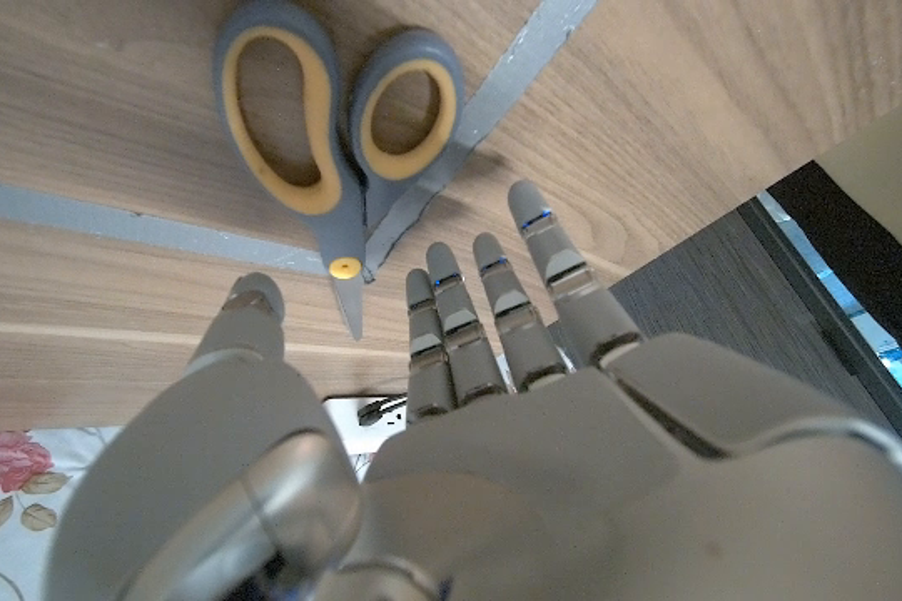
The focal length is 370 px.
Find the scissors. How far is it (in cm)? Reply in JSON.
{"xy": [341, 206], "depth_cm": 15.8}
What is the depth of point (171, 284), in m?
0.198
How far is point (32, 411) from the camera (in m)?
0.283
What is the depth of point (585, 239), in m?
0.250
